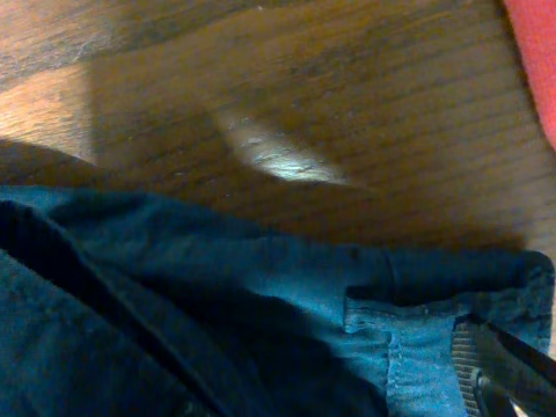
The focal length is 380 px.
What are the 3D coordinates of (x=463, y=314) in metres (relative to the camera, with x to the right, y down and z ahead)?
(0.045, 0.025, 0.088)

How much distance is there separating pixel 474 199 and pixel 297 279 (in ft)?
0.16

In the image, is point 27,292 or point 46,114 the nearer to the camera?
point 27,292

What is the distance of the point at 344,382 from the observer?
0.327 ft

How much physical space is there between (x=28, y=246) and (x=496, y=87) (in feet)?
0.35

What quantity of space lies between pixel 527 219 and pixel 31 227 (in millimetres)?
115

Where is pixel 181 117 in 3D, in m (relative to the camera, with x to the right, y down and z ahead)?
(-0.023, -0.022, 0.090)

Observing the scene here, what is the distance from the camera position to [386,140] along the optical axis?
87 mm

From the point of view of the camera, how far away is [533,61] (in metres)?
0.07

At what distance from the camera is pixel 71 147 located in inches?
3.81

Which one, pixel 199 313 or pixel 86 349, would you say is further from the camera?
pixel 199 313

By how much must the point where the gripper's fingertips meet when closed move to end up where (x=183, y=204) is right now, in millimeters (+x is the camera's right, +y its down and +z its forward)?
(-27, -35, 4)

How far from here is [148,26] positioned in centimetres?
8.2

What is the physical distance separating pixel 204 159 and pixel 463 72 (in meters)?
0.06

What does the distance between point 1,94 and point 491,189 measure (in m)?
0.12

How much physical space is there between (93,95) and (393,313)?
0.09 meters

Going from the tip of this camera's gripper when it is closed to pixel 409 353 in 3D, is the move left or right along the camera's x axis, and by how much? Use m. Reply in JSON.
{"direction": "right", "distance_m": 0.031}

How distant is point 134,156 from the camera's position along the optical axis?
3.77 inches

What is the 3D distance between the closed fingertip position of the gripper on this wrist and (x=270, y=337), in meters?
0.005

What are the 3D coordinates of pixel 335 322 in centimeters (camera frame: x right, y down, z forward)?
(1.4, 2.8, 9.4)

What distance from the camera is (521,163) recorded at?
8.5 cm

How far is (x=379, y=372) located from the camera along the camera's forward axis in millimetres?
98

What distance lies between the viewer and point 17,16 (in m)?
0.09

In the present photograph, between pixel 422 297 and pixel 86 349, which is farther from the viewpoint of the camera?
pixel 422 297
